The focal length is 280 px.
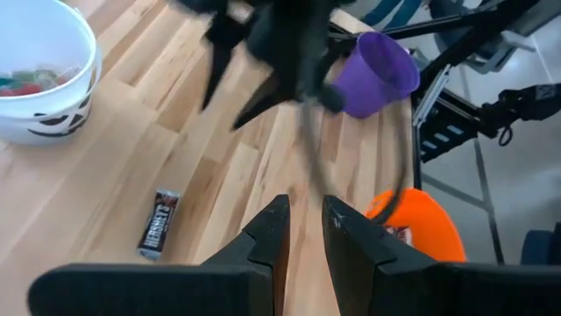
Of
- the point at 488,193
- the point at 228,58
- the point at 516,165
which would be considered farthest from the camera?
the point at 516,165

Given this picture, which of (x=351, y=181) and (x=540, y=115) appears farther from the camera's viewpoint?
(x=540, y=115)

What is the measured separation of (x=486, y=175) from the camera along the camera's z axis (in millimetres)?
2205

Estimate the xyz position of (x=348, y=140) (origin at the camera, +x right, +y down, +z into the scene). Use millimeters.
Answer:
(131, -40, 563)

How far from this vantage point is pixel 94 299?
35mm

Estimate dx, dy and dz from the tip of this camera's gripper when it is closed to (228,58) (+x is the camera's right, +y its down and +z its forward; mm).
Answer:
(-58, -110, 144)

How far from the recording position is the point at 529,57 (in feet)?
11.771

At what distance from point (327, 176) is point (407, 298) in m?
0.458

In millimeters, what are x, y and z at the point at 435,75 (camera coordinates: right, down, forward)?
(360, -198, 663)

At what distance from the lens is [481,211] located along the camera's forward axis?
1.970 metres

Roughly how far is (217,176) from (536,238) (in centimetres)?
148.8

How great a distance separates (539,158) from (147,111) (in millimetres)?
3468

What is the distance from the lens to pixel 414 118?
68.1 centimetres

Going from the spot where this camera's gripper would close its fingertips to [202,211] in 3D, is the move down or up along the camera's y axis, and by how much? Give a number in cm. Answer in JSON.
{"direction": "down", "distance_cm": 5.1}

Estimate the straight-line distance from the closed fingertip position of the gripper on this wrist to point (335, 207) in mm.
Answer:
20

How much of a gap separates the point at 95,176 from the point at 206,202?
141 millimetres

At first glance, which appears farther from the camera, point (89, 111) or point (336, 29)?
point (336, 29)

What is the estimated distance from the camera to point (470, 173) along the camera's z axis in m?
2.128

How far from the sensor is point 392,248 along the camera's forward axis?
66 mm

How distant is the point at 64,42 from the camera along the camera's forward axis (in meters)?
0.336

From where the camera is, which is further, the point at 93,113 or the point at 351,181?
the point at 351,181

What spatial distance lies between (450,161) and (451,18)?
1813 millimetres

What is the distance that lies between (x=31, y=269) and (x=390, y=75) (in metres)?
0.655

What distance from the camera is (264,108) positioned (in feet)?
0.939

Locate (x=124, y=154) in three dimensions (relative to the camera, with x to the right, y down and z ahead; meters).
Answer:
(-0.213, -0.008, 0.382)

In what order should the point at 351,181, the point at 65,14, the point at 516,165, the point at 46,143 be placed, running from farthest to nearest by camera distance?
1. the point at 516,165
2. the point at 351,181
3. the point at 46,143
4. the point at 65,14

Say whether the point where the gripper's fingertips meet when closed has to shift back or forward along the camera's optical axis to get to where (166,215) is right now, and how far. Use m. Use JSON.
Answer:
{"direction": "forward", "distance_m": 0.247}
